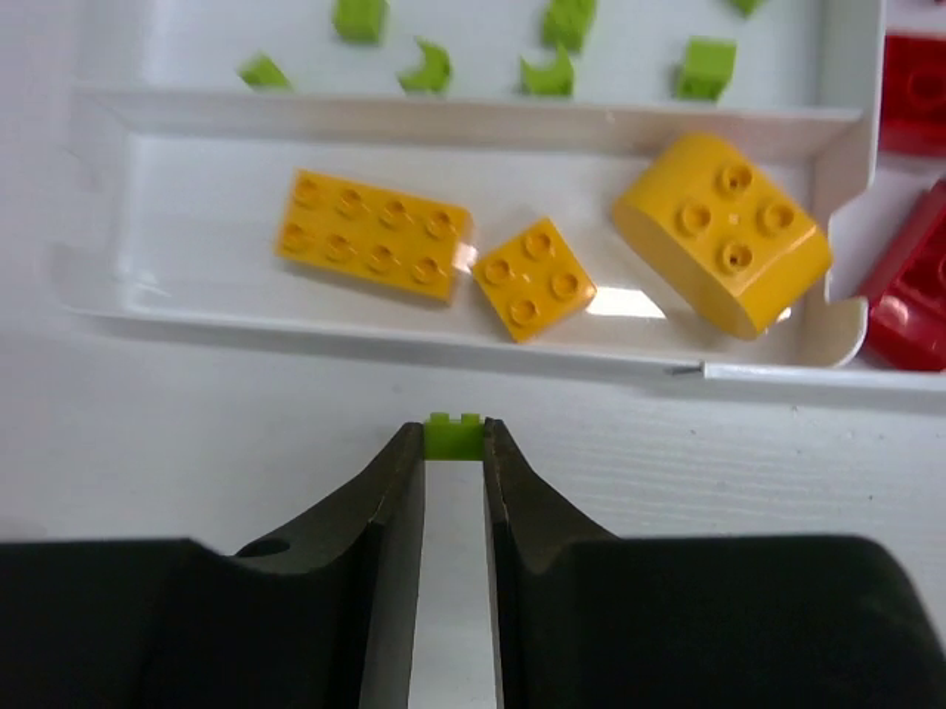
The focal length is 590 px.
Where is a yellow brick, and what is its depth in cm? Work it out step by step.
Position in the image: (704, 217)
Edge pixels: (652, 166), (792, 301)
Span in the image = √((792 - 652)² + (301 - 166)²) = 194 px
Physical span ≈ 5.9 cm
Depth = focal length × physical span / span in the image = 590 × 5.9 / 194 = 17.9 cm
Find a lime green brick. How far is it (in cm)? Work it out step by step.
Position in the image: (359, 21)
Edge pixels: (333, 22), (385, 22)
Span in the image = 385 - 333 = 52 px
Physical span ≈ 1.9 cm
Depth = focal length × physical span / span in the image = 590 × 1.9 / 52 = 21.6 cm
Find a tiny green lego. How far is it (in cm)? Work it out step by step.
Position in the image: (451, 439)
Edge pixels: (453, 420), (453, 460)
Span in the image = 460 - 420 = 40 px
Physical span ≈ 1.0 cm
Depth = focal length × physical span / span in the image = 590 × 1.0 / 40 = 14.8 cm
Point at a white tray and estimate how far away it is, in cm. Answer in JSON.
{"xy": [192, 155], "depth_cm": 22.9}
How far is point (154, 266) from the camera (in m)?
0.229
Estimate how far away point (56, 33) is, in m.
0.239
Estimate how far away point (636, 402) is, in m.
0.211
